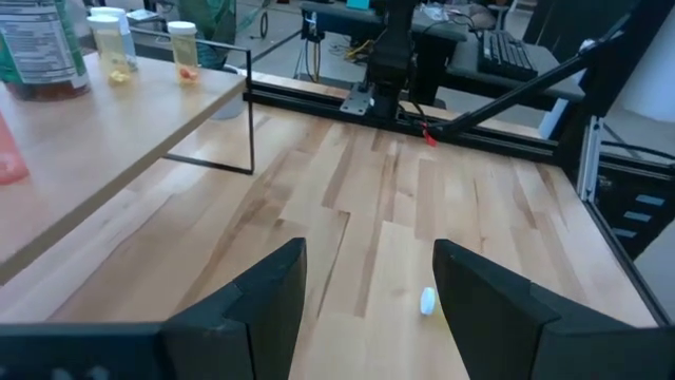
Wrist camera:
**So how far away from us is the pink bottle at column 13, row 165 in this picture?
[A] 0.141 m [B] 0.214 m [C] 0.093 m**
[B] 0.214 m

**What's the camera depth reading for the white cap at column 184, row 27?
[A] 0.094 m [B] 0.345 m [C] 0.180 m**
[B] 0.345 m

**Does the end effector have to travel left to line up with the white cap at column 184, row 27?
[A] Yes [B] No**
[A] Yes

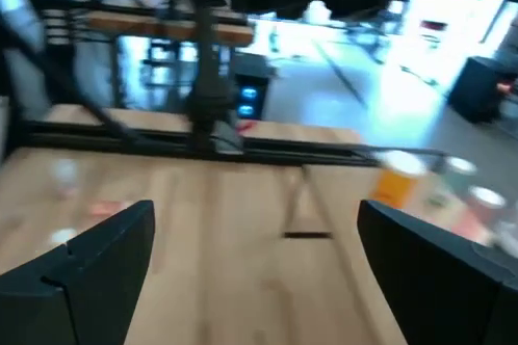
**So how far away from us is the white cap at column 399, row 162 in this picture?
[A] 0.183 m [B] 0.375 m**
[B] 0.375 m

**Does the end effector have to travel left to line up with the white cap at column 399, row 162?
[A] No [B] Yes**
[A] No

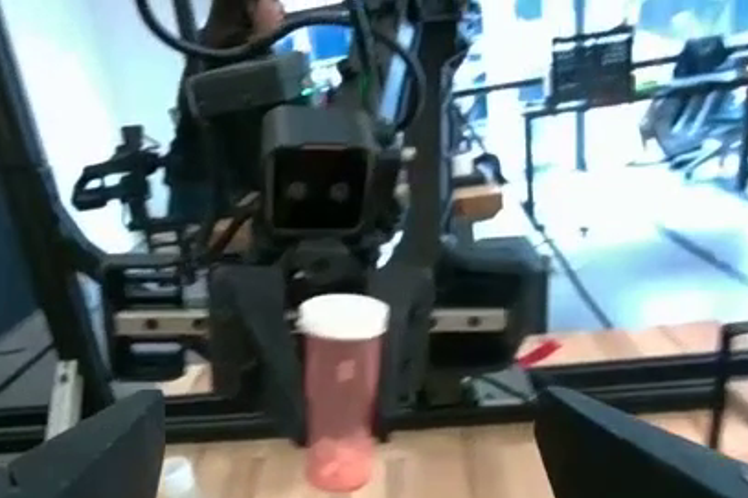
**So how far away from us is the pink-orange medicine bottle at column 342, row 316 in this picture?
[A] 0.303 m [B] 0.067 m [C] 0.111 m [D] 0.183 m**
[D] 0.183 m

